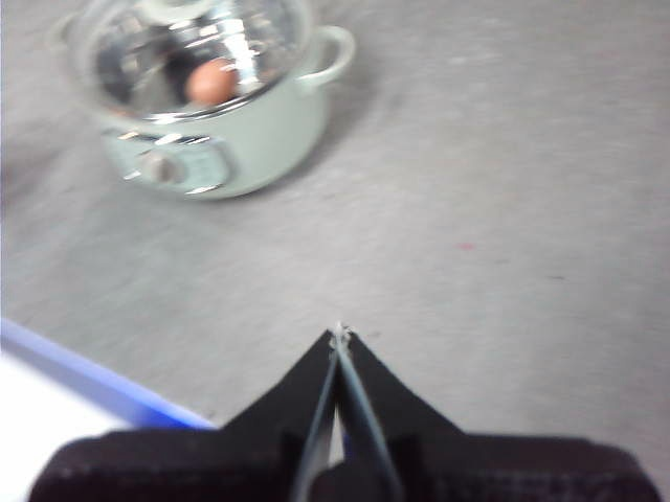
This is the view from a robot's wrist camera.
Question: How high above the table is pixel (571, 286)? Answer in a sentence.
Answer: Its height is 0.000 metres.

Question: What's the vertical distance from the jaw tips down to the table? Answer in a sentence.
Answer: I'd estimate 0.298 metres.

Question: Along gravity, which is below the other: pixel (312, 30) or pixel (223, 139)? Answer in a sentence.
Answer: It's pixel (223, 139).

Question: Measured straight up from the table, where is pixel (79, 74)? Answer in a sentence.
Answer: It's 0.125 metres up.

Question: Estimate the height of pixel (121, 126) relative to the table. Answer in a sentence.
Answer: Its height is 0.119 metres.

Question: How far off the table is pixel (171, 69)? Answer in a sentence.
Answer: It's 0.063 metres up.

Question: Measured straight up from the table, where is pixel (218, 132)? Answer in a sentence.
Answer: It's 0.113 metres up.

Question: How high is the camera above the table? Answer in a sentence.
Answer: The camera is at 0.429 metres.

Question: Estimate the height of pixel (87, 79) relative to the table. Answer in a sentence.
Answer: It's 0.122 metres up.

